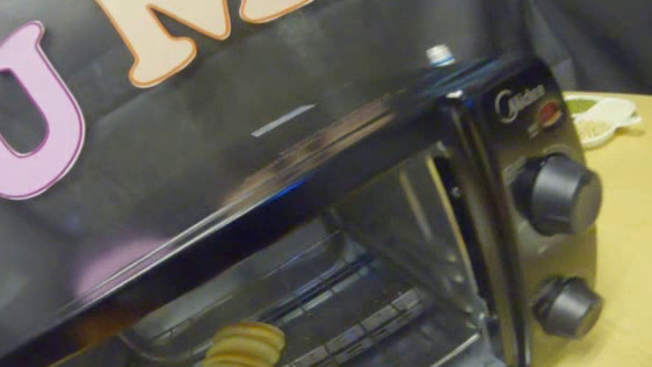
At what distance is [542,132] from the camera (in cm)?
12.7

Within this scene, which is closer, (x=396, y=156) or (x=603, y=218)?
(x=396, y=156)

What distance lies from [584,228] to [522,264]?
3.2cm

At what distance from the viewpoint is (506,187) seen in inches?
4.94

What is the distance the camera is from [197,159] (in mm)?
571

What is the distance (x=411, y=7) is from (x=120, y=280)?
2.281 feet

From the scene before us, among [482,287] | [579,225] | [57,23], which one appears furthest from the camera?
[57,23]

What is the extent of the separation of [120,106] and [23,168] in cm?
21.3

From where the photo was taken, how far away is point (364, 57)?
614mm

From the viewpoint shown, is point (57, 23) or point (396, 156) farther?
point (57, 23)

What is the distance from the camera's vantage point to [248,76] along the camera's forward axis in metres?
0.565

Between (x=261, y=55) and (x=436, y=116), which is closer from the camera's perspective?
(x=436, y=116)

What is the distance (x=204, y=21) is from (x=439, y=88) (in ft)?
1.686

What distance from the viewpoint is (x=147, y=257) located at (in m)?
0.100

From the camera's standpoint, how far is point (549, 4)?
2.253ft

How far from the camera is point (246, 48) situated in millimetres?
553

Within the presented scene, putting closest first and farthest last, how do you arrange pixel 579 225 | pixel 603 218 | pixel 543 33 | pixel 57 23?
pixel 579 225 < pixel 603 218 < pixel 57 23 < pixel 543 33

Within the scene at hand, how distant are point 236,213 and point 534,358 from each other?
0.573ft

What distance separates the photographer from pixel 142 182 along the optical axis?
0.553 m

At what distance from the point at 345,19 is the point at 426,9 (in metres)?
0.168

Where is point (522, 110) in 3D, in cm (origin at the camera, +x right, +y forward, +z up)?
(7.1, 12.2, 3.2)

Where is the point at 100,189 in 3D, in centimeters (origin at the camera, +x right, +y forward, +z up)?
(-35.9, 53.5, -0.2)

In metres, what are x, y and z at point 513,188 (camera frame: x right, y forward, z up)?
(0.068, 0.126, 0.000)
